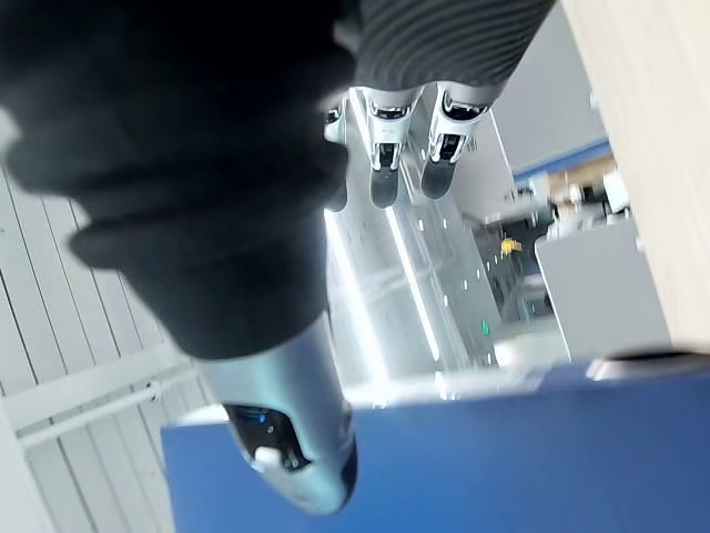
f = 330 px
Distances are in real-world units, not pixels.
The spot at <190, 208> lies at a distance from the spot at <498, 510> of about 19.9 cm.
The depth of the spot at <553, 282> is 106.5 cm.
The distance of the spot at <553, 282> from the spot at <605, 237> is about 18.9 cm.
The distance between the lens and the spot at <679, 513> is 13.3 cm.
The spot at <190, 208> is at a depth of 5.0 cm.
